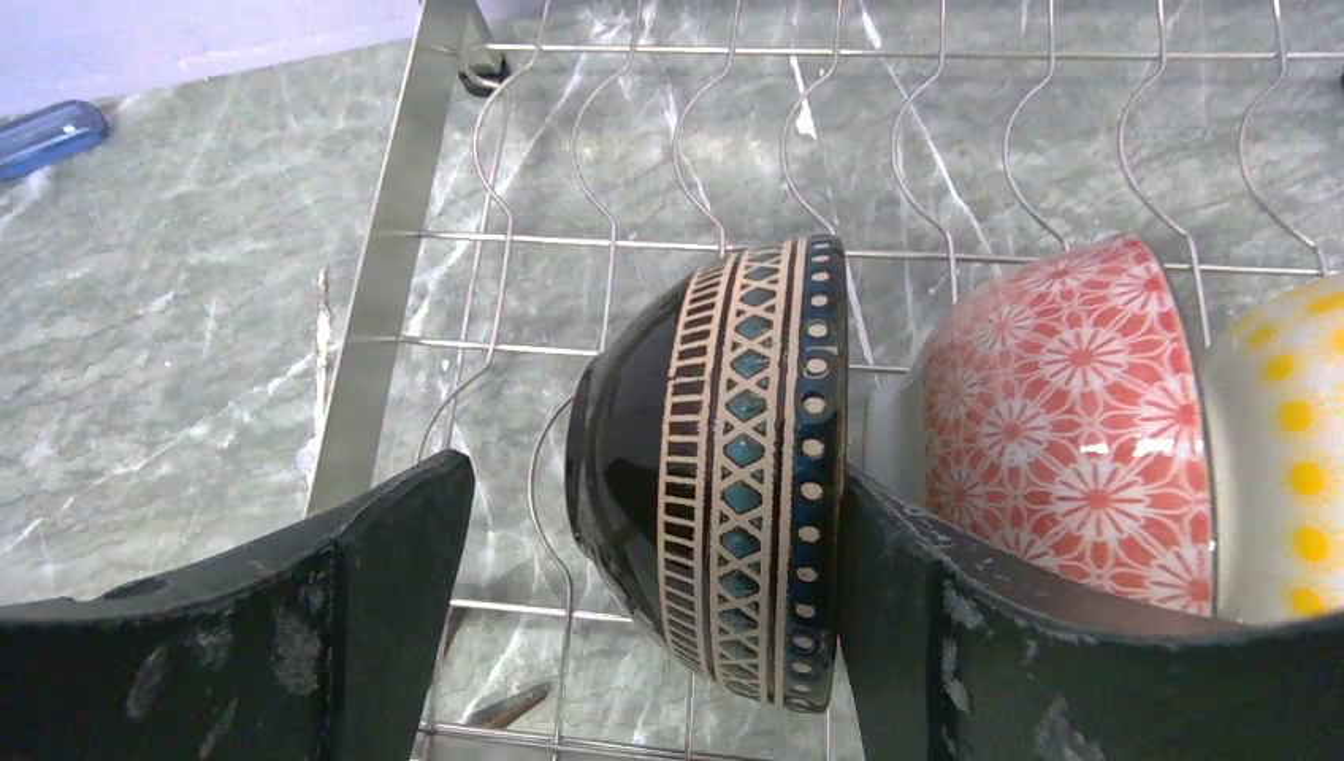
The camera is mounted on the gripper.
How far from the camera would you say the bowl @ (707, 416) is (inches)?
~4.8 inches
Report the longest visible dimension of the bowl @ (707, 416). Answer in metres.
~0.082 metres
